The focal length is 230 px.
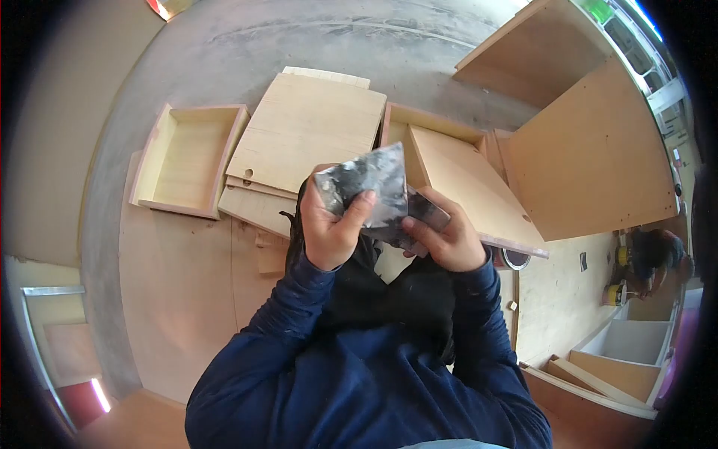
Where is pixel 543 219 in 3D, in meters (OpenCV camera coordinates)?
(0.841, -0.017, 0.794)

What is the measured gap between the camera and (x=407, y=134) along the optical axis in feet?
2.527

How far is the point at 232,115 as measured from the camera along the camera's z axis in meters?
0.698

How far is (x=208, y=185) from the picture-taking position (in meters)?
0.697

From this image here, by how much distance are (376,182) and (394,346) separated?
23.2 centimetres

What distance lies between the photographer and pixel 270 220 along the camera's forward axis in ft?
2.354

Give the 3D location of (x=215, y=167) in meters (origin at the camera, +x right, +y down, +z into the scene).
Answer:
(-0.508, -0.198, 0.696)

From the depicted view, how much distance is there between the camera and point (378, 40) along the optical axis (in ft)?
3.163

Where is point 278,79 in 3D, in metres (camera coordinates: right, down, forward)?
(-0.317, -0.578, 0.760)

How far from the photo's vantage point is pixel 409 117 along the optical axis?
80.7 centimetres

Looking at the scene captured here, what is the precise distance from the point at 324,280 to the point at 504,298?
905 millimetres

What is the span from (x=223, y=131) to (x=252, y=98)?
325mm

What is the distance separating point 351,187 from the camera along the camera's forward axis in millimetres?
259

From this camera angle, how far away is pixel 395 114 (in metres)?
0.795

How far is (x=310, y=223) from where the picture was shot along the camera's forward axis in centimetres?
26.7
